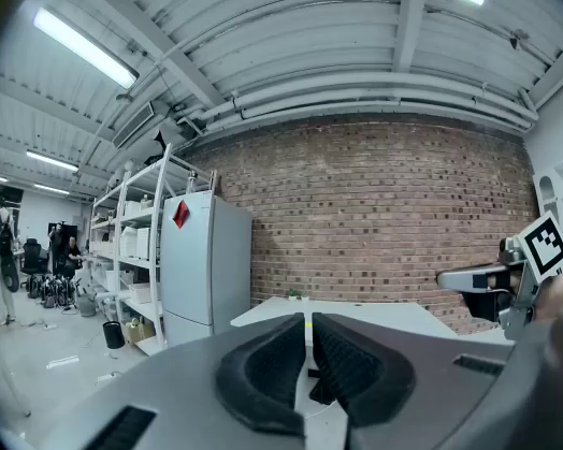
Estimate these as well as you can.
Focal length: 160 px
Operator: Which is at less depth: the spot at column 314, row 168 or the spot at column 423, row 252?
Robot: the spot at column 423, row 252
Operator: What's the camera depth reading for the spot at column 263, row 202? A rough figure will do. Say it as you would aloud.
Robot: one hundred fifty-two centimetres
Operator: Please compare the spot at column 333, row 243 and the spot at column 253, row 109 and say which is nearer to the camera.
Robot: the spot at column 333, row 243
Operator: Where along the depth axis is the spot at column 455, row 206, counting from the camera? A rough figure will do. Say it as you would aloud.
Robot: ninety centimetres
